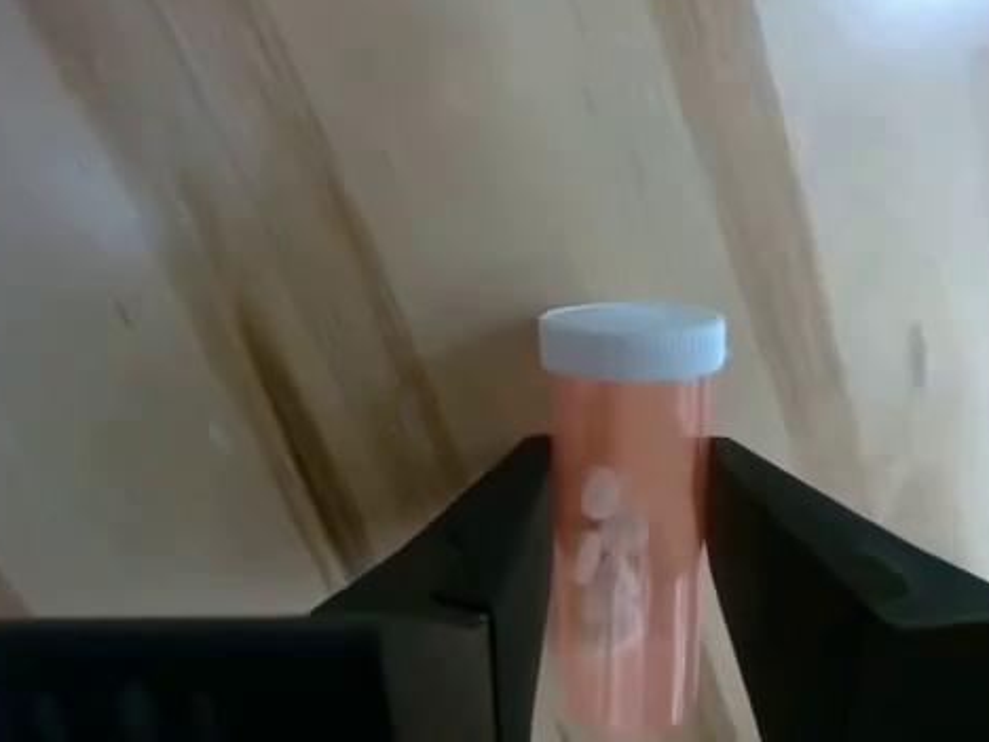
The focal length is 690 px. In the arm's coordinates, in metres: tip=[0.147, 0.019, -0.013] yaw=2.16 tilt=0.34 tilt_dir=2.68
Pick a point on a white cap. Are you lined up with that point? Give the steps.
White cap: pixel (635, 345)
Going straight down, the gripper lands at: (642, 471)
Gap right in the image ≈ -0.007 m
Gap up in the image ≈ 0.022 m
Image right, in the arm's axes = (cos(yaw), sin(yaw)) = (cos(2.16), sin(2.16)) = (-0.556, 0.831)
Image up, in the arm's axes = (-sin(yaw), cos(yaw)) = (-0.831, -0.556)
Move = gap right * image right + gap up * image up = -0.007 * (-0.556, 0.831) + 0.022 * (-0.831, -0.556) = (-0.014, -0.018) m
Goal = tip + move = (0.147, 0.019) + (-0.014, -0.018) = (0.133, 0.001) m
Length of the move = sqrt((-0.014)^2 + (-0.018)^2) = 0.023 m
Lined up (within 0.02 m)? 0.023 >= 0.02, so no
